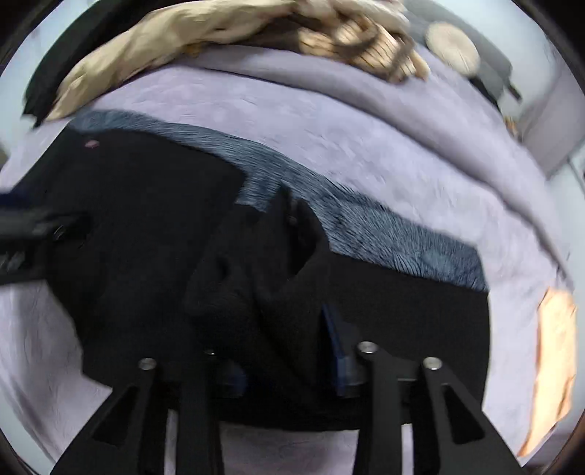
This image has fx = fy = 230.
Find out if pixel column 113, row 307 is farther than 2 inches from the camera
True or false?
true
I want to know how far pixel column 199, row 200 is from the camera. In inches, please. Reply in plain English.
Its depth is about 5.3 inches.
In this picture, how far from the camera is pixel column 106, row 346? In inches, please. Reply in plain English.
Somewhere near 3.6 inches.
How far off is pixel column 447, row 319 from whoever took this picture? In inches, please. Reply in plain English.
Estimated at 5.2 inches.
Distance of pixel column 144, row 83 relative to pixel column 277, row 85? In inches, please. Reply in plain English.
That's roughly 7.6 inches.
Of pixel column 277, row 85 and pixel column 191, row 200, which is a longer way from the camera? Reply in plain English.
Pixel column 277, row 85 is further.
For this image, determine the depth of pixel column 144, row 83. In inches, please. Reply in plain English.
Its depth is about 8.1 inches.
